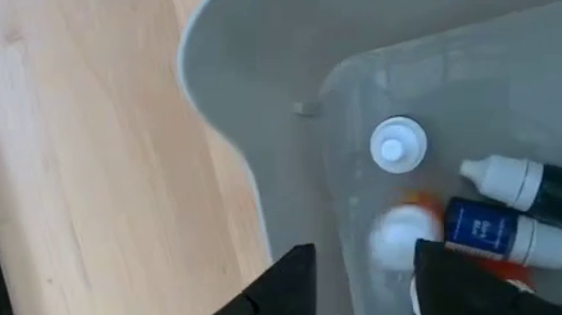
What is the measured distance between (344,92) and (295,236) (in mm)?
62

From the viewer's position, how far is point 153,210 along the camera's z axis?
0.687 feet

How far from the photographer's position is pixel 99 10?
0.214 meters

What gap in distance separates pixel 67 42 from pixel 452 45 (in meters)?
0.187

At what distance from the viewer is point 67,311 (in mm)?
239

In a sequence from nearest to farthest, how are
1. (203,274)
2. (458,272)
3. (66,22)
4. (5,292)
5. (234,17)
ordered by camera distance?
(458,272), (234,17), (203,274), (66,22), (5,292)

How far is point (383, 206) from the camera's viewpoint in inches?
6.35

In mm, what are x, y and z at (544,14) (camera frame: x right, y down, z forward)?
(88, -48, 133)

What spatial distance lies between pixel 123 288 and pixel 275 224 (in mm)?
131

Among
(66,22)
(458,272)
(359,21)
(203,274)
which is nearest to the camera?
(458,272)

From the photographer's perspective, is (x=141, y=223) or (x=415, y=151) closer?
(x=415, y=151)

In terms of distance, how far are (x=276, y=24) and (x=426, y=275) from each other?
0.254ft

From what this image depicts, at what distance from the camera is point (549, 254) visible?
124 millimetres

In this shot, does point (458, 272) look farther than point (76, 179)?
No

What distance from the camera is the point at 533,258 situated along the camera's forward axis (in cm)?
12.6

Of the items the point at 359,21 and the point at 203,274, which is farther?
the point at 203,274

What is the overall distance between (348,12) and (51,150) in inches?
7.22

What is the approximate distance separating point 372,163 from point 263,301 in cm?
10.2

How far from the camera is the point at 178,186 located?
20.2 cm

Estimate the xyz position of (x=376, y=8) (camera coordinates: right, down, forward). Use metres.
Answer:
(0.028, -0.044, 0.123)

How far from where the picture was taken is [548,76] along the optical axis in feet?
0.442

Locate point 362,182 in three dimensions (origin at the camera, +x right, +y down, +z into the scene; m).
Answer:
(0.033, 0.010, 0.164)

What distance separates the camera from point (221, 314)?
68 mm
